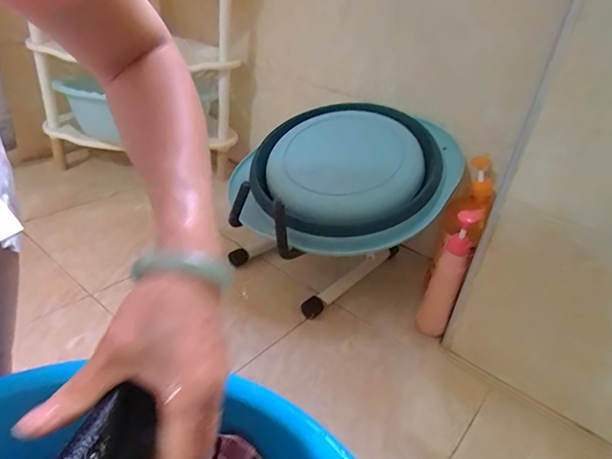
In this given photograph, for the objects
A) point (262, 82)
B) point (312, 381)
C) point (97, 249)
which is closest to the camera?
point (312, 381)

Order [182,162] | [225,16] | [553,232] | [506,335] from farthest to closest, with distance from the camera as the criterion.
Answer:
[225,16]
[506,335]
[553,232]
[182,162]

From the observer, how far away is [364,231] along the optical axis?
27.17 inches

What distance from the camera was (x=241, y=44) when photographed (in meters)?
1.09

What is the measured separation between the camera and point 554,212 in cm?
55.8

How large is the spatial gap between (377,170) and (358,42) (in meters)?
0.32

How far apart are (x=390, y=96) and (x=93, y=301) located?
68.2cm

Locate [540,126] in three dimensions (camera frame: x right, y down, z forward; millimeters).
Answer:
(350, -153, 656)

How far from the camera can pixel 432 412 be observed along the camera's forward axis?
618mm

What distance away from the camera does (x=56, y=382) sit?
1.354 ft

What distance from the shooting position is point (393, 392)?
2.097ft

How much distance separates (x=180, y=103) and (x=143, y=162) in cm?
6.0

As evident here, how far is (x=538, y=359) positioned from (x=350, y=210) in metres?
0.38

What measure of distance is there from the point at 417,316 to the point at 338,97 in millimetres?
518

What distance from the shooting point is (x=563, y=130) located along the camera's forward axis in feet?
2.09

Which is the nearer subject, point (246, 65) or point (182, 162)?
point (182, 162)

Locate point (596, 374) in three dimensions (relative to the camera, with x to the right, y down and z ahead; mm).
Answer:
(427, 213, 647)

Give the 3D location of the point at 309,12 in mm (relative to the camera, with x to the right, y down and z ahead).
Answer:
(7, -467, 945)

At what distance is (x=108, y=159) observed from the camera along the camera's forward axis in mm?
1201

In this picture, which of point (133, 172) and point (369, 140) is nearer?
point (369, 140)

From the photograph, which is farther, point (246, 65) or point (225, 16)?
point (246, 65)

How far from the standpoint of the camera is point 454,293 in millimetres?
722

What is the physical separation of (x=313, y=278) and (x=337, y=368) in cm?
21.4
